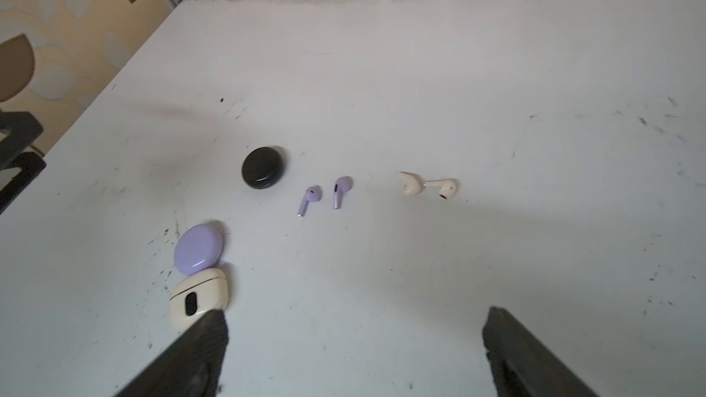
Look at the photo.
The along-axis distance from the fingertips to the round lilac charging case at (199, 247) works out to 173 millimetres.
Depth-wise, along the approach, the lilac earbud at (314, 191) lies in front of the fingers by 209 millimetres.
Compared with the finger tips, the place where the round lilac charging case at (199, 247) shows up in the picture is higher.
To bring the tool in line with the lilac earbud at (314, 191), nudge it left.
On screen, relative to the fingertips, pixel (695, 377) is lower.
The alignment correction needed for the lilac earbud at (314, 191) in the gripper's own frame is 41 millimetres to the left and 88 millimetres down.
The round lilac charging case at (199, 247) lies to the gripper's left.
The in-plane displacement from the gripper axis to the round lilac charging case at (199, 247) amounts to 158 millimetres to the left and 126 millimetres down.
